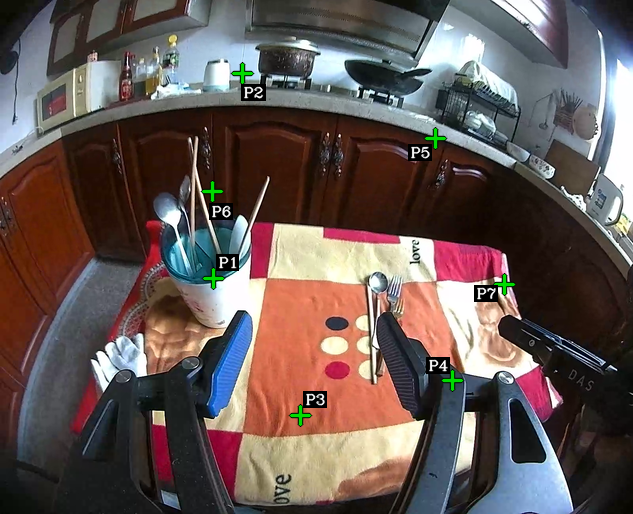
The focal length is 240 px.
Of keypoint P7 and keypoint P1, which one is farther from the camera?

keypoint P7

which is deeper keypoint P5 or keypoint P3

keypoint P5

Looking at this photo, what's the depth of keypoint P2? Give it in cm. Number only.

95.0

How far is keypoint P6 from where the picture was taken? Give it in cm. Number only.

80.8

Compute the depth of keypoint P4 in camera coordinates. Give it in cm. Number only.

6.4

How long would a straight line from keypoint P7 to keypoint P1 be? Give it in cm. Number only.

64.0

